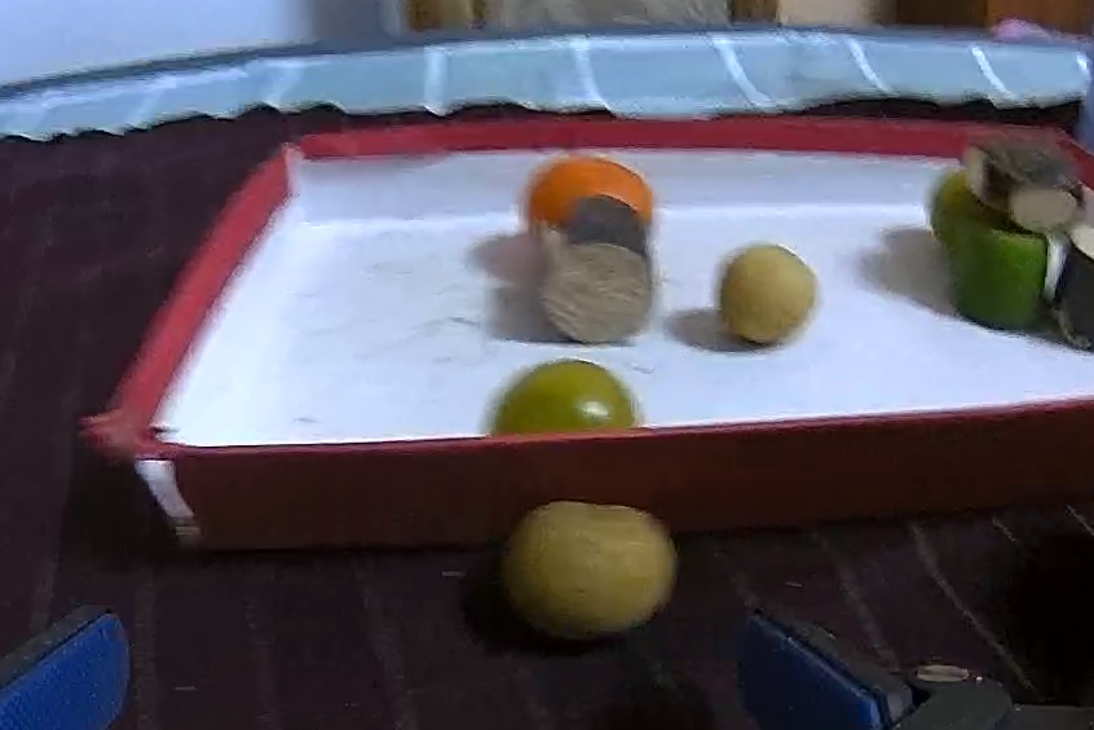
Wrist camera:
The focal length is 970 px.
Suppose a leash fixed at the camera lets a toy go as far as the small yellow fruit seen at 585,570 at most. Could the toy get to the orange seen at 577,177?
no
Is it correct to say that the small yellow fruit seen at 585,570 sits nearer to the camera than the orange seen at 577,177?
yes
